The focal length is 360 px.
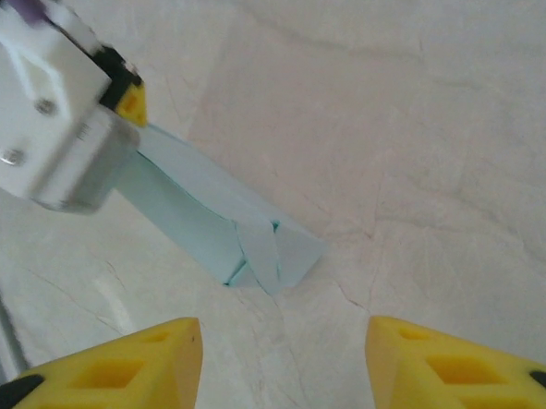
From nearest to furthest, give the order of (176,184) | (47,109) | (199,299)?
(47,109) → (176,184) → (199,299)

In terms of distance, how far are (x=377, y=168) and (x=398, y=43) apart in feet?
0.457

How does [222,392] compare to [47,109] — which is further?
[222,392]

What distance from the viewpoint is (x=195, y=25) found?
0.397 m

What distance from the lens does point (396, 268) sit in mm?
281

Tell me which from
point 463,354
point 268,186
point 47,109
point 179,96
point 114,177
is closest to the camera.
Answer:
point 463,354

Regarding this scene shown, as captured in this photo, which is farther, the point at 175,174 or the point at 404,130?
the point at 404,130

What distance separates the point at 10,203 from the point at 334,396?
0.337 meters

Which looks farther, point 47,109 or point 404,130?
point 404,130

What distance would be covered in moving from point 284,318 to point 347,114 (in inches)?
7.46

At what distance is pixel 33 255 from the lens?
0.325 m

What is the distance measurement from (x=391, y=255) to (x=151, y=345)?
240 millimetres

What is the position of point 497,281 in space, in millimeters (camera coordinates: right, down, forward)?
(168, 57, 268)

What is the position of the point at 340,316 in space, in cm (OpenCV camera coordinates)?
(5.1, 8.4, 27.4)

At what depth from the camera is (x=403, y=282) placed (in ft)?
0.908

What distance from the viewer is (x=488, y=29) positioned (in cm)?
34.6

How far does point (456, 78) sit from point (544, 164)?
0.107 metres

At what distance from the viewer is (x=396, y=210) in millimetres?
296

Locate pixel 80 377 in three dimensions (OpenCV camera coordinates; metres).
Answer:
(-0.035, 0.032, 0.067)

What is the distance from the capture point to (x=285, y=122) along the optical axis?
0.339 meters

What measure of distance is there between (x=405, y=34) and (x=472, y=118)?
0.112 meters

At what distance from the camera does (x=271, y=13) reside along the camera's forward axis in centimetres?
38.9

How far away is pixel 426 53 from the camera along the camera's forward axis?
34.6cm
